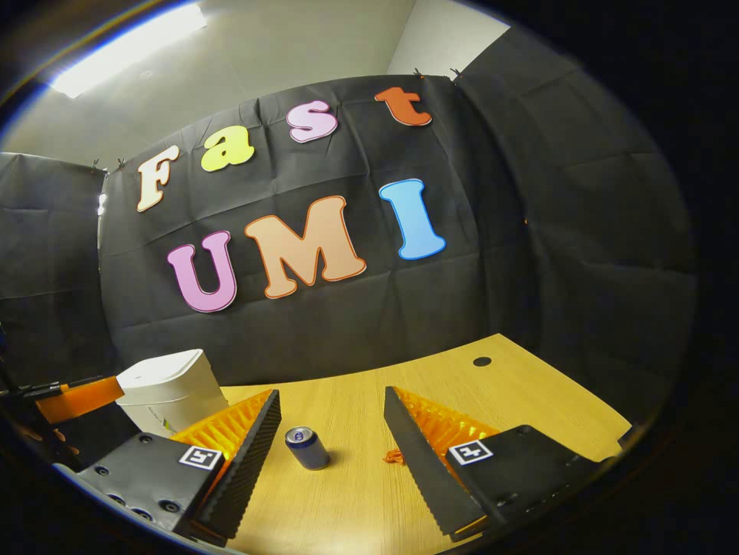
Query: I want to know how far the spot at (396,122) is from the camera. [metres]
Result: 0.747 m.
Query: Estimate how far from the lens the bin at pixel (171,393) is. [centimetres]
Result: 26.7 cm.
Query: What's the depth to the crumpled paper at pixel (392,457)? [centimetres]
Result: 34.2 cm.
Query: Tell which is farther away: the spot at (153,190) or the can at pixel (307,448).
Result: The spot at (153,190).
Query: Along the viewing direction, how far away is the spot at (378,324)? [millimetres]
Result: 782 mm.
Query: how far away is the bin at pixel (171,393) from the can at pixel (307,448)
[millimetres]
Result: 248 mm.
